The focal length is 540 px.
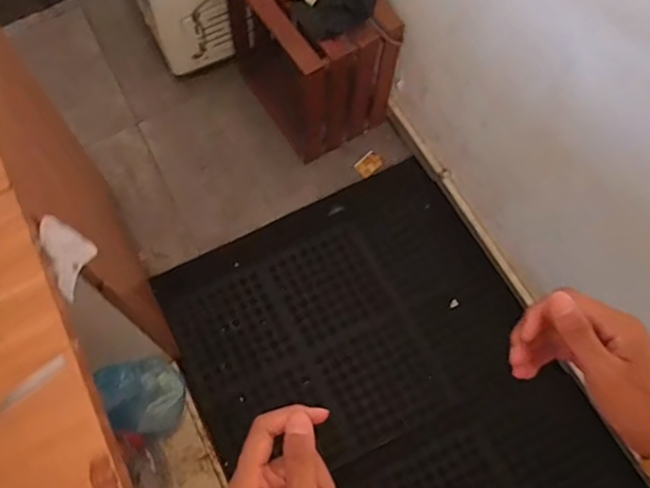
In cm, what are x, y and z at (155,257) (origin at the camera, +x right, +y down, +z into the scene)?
(-50.5, 4.0, 156.7)

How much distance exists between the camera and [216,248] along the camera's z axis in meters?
1.62

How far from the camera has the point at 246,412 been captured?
1425mm

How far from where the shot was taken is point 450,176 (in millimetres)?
1613

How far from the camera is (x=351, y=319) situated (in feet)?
5.16

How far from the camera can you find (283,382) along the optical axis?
1.48 m

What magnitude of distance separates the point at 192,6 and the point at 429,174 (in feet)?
2.91

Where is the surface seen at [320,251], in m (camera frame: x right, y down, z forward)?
(-0.019, 0.025, 1.628)

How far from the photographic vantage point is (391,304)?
1.60 metres

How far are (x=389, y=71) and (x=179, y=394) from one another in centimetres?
108.6

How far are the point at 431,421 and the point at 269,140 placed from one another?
0.98 m

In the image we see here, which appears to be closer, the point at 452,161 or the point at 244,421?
the point at 244,421

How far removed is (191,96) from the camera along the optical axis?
1831 mm

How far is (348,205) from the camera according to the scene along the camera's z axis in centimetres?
168.5

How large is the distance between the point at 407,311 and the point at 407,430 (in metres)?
0.34

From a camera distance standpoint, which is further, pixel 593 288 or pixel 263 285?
pixel 263 285

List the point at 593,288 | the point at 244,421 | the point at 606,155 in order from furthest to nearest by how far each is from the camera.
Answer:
1. the point at 244,421
2. the point at 593,288
3. the point at 606,155

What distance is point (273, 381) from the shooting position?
1473mm

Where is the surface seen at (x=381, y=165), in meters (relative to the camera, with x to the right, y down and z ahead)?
(0.170, -0.242, 1.759)

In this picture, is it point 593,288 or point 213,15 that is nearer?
point 593,288

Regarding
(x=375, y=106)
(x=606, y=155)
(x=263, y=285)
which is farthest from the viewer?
(x=375, y=106)

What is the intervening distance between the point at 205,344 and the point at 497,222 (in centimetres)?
85.0

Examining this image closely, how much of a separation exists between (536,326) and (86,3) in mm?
1942
